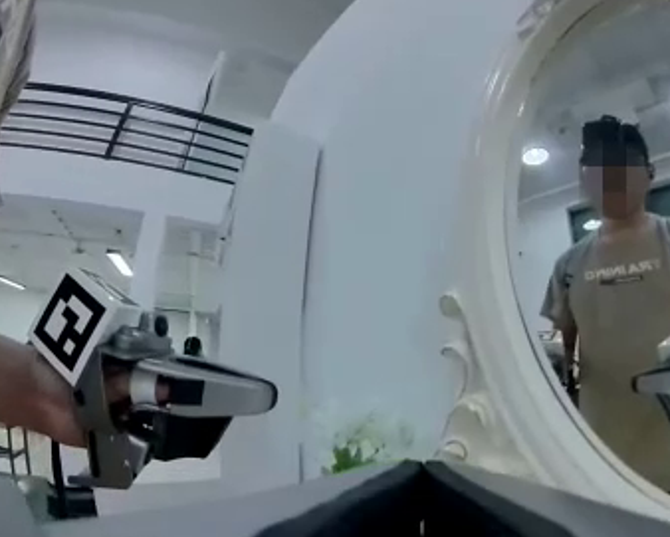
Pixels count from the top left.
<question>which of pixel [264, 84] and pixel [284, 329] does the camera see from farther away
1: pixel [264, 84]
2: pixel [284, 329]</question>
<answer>1</answer>
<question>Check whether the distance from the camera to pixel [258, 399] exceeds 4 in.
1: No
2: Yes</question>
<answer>2</answer>
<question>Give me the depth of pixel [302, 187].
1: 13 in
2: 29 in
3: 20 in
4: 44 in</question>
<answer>4</answer>
